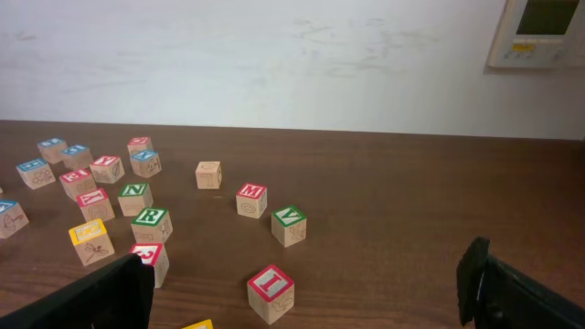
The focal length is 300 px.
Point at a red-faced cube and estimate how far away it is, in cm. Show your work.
Position in the image: (252, 195)
Opposite edges: (248, 216), (254, 184)
Size in the image = √((254 - 248)² + (216 - 184)²) = 33 px
True size ≈ 4.0 cm
Depth = focal length × true size / size in the image = 300 × 4.0 / 33 = 36.4 cm
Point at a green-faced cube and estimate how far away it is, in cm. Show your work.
Position in the image: (289, 218)
Opposite edges: (282, 209), (296, 241)
Size in the image = √((296 - 282)² + (241 - 209)²) = 35 px
True size ≈ 4.0 cm
Depth = focal length × true size / size in the image = 300 × 4.0 / 35 = 34.3 cm
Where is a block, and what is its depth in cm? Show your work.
Position in the image: (271, 286)
Opposite edges: (255, 277), (288, 310)
Size in the image = √((288 - 255)² + (310 - 277)²) = 47 px
True size ≈ 4.2 cm
Depth = focal length × true size / size in the image = 300 × 4.2 / 47 = 26.8 cm
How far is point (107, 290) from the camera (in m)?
0.07
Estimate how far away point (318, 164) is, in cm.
49.9
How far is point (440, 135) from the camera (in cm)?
61.5
